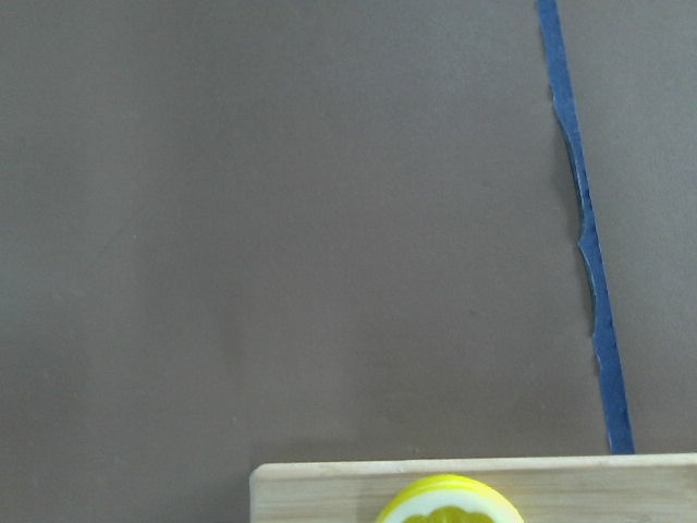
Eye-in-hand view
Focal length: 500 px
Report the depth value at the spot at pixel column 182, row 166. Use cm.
roughly 26.5cm
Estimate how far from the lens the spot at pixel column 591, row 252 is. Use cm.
roughly 23.3cm
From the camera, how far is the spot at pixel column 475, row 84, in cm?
roughly 25.4cm
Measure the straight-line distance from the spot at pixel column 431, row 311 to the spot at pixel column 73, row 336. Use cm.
roughly 18.0cm
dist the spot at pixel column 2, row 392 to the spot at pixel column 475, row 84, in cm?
roughly 28.6cm
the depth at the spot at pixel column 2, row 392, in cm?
roughly 25.4cm
